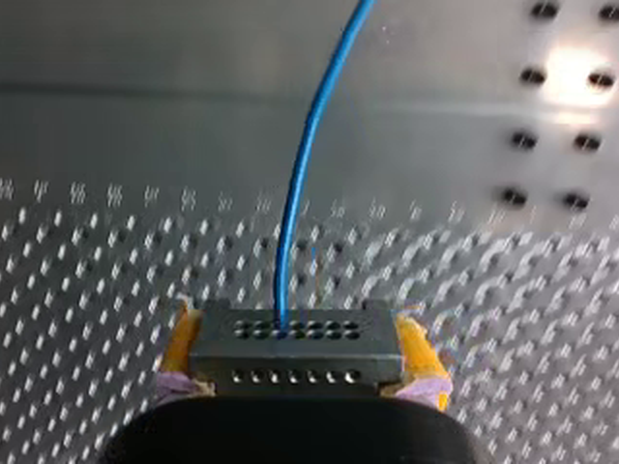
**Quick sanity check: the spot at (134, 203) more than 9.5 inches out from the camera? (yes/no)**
Yes

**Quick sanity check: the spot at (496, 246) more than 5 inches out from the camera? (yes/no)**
Yes

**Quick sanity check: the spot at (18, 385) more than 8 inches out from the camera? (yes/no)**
Yes

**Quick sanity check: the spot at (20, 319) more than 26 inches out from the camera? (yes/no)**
No

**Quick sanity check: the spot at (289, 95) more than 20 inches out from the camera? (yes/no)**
No

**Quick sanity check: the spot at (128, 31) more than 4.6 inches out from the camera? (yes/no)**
Yes

